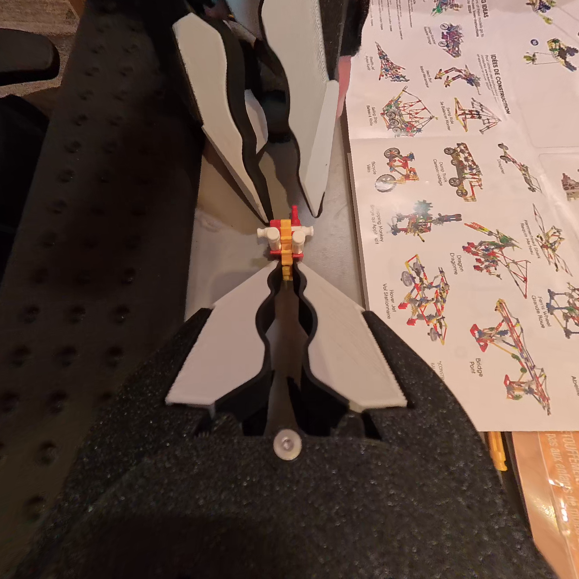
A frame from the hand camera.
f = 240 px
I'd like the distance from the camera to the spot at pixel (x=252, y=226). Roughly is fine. Roughly 0.17 meters.
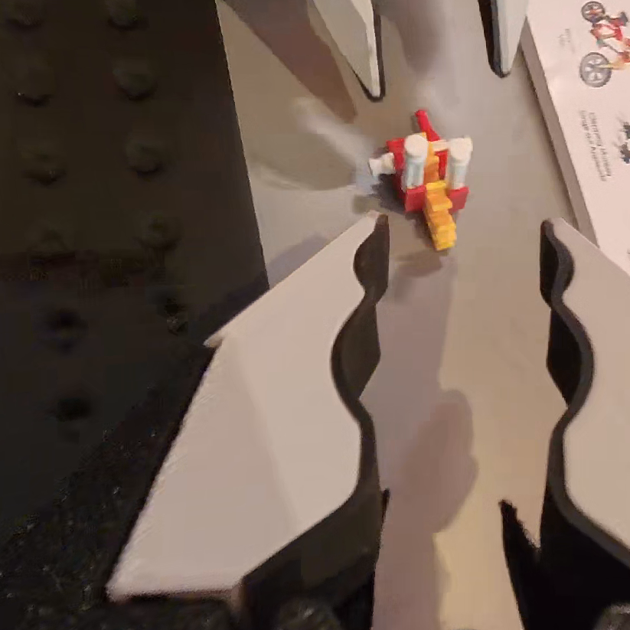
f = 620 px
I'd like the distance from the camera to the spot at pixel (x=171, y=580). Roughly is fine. Roughly 0.07 meters.
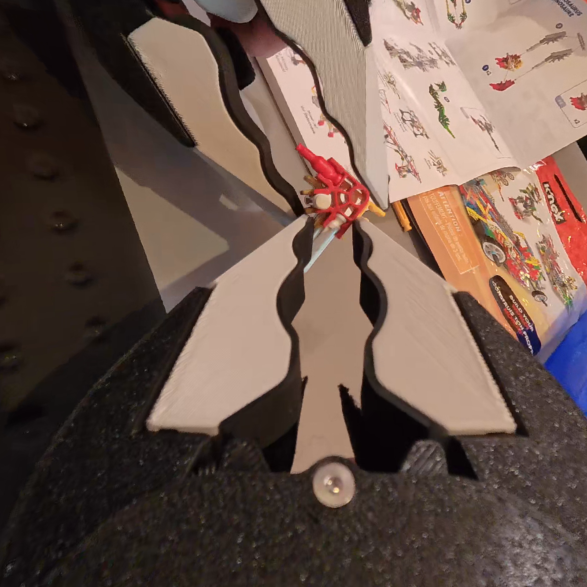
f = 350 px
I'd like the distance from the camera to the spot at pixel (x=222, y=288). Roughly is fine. Roughly 0.10 meters.
